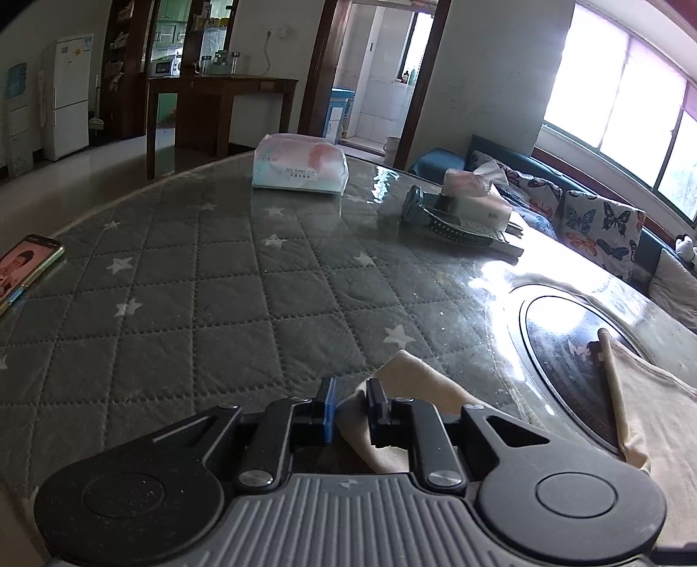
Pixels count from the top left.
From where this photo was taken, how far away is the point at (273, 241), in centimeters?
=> 29
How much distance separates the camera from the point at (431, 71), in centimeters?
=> 161
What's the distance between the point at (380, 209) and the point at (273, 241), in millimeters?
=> 175
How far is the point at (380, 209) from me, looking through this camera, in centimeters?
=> 41
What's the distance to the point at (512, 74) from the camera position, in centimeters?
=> 144
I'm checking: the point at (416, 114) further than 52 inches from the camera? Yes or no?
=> yes
